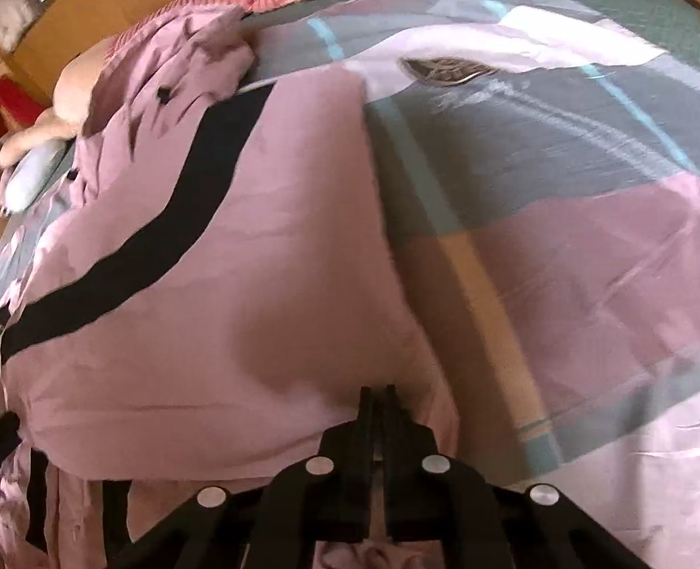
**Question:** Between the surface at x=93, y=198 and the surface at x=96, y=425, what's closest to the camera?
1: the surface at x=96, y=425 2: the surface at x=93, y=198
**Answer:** 1

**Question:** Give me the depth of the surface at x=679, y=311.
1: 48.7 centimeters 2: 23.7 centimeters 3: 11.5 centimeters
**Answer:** 3

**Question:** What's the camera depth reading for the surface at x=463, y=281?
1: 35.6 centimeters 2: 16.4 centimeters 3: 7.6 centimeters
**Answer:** 2

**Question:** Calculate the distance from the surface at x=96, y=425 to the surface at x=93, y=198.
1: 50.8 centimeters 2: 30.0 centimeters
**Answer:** 2

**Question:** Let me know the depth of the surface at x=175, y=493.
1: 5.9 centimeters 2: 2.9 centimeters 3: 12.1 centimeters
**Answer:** 3

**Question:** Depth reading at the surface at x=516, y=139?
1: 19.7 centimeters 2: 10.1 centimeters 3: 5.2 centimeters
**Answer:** 1

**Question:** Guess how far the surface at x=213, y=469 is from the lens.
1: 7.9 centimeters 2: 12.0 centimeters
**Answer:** 2

